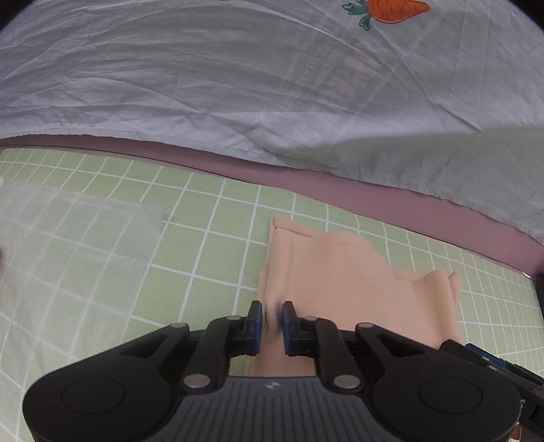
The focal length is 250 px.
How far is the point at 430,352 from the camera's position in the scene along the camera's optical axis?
6.5 centimetres

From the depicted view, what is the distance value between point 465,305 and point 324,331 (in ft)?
0.925

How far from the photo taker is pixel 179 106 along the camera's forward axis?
235 mm

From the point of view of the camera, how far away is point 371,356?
73 millimetres

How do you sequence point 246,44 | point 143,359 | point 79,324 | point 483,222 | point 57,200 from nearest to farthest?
1. point 143,359
2. point 79,324
3. point 246,44
4. point 57,200
5. point 483,222

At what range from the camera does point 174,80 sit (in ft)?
0.694

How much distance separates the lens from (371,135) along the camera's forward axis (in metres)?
0.220

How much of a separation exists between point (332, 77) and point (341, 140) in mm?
65

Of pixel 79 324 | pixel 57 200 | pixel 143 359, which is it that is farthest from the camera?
pixel 57 200

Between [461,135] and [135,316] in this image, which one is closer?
[135,316]

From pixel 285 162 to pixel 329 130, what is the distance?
0.197 feet

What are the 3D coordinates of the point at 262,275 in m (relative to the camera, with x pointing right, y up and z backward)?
(-0.008, -0.023, -0.206)

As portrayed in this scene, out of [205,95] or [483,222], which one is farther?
[483,222]

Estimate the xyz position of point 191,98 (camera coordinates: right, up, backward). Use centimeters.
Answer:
(-8.6, 16.0, -22.8)

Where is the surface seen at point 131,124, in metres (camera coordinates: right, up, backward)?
(-0.167, 0.146, -0.242)

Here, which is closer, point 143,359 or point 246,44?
point 143,359

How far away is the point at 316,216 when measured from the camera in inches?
10.57

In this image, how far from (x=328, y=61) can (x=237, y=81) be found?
3.58 inches

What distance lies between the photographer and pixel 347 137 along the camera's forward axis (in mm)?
224

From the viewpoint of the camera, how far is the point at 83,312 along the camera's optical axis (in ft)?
0.498

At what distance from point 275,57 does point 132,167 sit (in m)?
0.195

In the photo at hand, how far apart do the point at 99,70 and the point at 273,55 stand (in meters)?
0.205

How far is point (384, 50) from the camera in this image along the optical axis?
157mm
